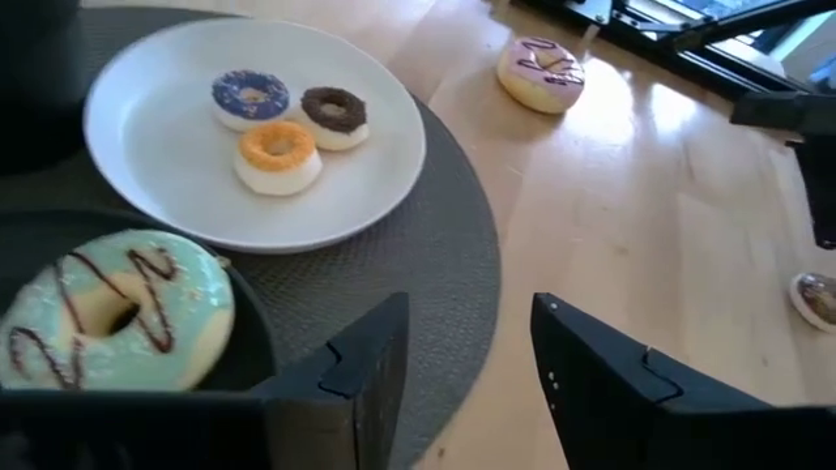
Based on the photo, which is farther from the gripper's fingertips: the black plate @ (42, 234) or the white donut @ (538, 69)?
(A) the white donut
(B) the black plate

(A) the white donut

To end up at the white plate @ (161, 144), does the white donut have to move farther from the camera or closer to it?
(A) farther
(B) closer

(B) closer

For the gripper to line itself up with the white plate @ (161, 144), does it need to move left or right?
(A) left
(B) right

(A) left

